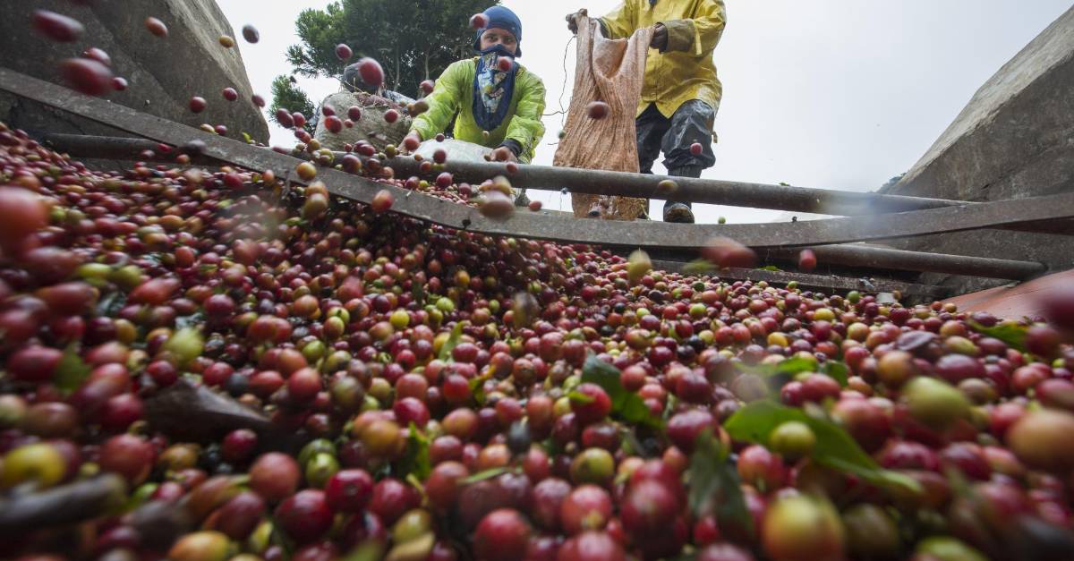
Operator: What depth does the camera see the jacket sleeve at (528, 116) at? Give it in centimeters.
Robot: 342
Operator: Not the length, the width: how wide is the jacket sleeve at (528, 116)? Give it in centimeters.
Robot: 17
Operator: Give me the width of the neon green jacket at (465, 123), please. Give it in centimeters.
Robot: 52
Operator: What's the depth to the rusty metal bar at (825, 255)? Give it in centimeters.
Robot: 214
